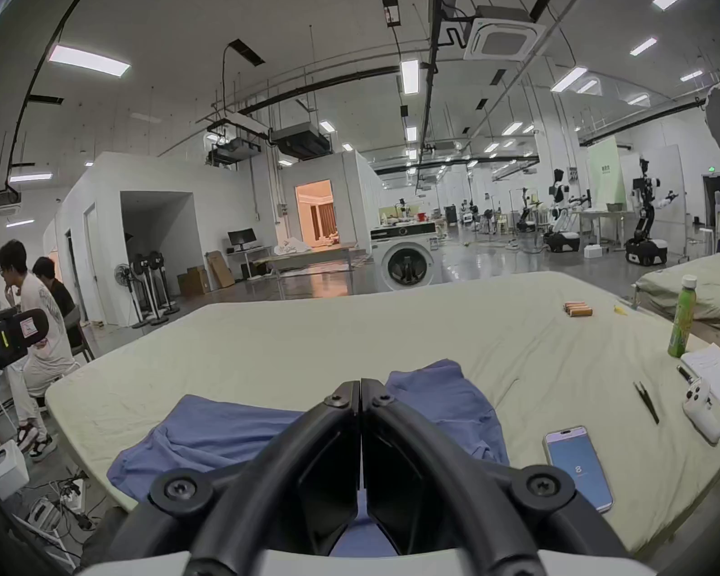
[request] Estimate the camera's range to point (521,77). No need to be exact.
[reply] 406cm.
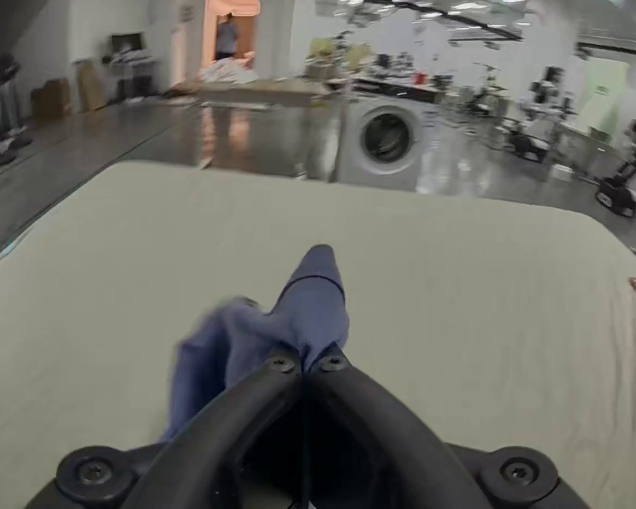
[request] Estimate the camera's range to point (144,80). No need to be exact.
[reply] 455cm.
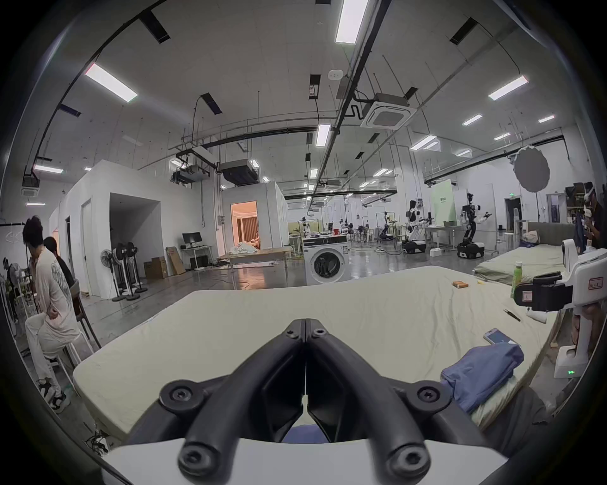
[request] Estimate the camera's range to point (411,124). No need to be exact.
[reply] 608cm.
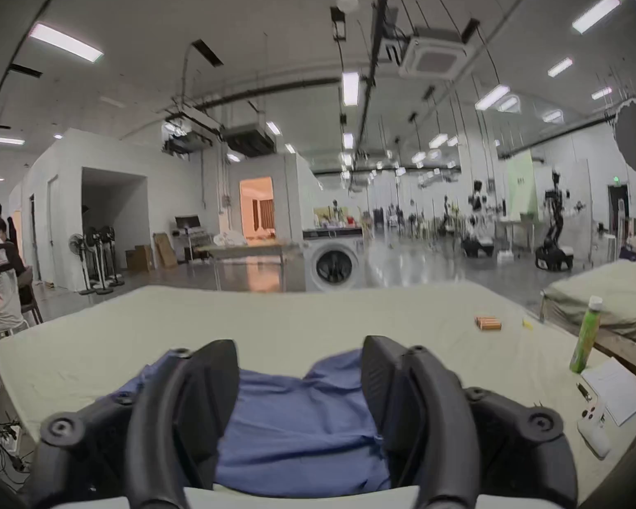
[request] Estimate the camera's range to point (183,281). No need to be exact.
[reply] 381cm.
